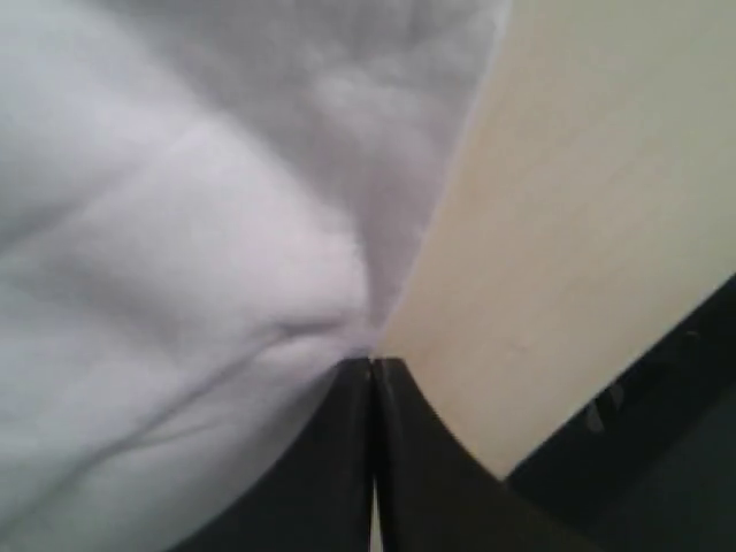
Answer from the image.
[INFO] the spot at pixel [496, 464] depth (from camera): 16.5 cm
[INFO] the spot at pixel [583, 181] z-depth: 11.5 cm
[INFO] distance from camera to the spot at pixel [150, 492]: 11.6 cm
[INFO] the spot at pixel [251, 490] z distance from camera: 7.2 cm
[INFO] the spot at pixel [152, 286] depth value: 9.6 cm
